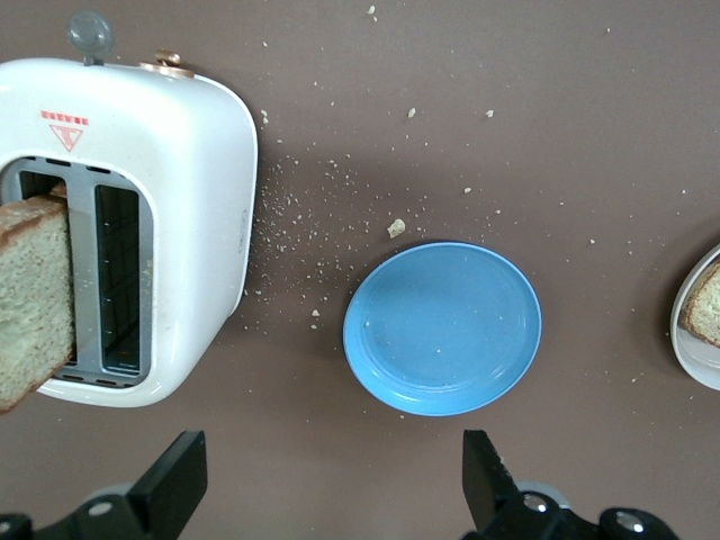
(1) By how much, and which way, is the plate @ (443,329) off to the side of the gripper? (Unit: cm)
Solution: 9.3 right
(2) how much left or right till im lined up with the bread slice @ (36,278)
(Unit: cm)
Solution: 17.3 left
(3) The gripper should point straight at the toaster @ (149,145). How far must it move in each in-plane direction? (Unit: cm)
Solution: 10.7 left, then 12.6 up
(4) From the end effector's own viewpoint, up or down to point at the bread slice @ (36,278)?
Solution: up
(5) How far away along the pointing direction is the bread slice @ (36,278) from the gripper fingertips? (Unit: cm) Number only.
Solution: 8.3
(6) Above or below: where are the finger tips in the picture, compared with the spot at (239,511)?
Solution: above
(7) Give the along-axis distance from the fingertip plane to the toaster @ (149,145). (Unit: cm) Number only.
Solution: 8.2
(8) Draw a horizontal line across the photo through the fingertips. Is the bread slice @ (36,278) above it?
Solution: yes
